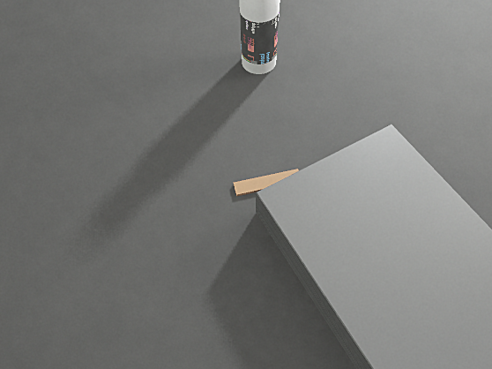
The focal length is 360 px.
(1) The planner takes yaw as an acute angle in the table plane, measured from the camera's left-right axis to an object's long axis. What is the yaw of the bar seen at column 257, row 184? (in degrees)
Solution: 13
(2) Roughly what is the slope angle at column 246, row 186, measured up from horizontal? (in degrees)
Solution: 1
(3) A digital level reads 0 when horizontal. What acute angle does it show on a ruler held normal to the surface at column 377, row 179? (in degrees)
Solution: 90
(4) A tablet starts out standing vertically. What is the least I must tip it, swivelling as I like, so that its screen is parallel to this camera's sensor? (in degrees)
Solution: 59
